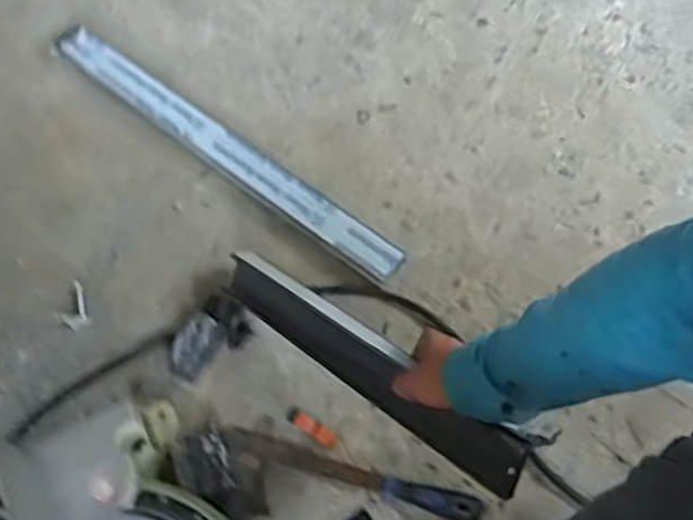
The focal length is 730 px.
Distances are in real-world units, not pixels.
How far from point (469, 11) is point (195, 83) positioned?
16.82 inches

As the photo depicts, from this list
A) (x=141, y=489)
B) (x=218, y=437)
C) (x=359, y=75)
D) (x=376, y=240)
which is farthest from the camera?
(x=359, y=75)

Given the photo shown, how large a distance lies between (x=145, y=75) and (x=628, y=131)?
2.267 feet

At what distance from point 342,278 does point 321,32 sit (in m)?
0.416

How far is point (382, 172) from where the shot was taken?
0.970 meters

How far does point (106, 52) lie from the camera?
1089mm

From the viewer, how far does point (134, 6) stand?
1169 millimetres

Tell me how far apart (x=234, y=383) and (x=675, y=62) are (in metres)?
0.751

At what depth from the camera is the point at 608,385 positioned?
1.617 feet

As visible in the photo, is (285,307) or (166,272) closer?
(285,307)

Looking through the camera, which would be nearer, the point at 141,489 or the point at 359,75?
the point at 141,489

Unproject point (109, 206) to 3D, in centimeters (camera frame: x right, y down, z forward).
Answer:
(-32.2, -7.4, 100.4)

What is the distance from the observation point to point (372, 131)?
1.009 m

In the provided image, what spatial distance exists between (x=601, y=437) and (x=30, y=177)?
0.815m

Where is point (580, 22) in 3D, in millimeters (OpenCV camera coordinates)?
(352, -357, 1060)

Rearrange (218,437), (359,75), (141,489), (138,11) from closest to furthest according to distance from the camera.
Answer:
(141,489) < (218,437) < (359,75) < (138,11)

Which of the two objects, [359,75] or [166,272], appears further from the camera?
[359,75]

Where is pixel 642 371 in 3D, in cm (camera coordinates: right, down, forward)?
(18.6, 7.0, 45.2)

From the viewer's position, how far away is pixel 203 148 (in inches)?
39.16

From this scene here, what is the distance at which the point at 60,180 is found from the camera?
1023mm

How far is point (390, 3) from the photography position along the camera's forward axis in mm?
1112

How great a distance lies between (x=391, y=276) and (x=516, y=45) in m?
0.421

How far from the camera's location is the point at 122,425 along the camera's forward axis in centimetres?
78.3
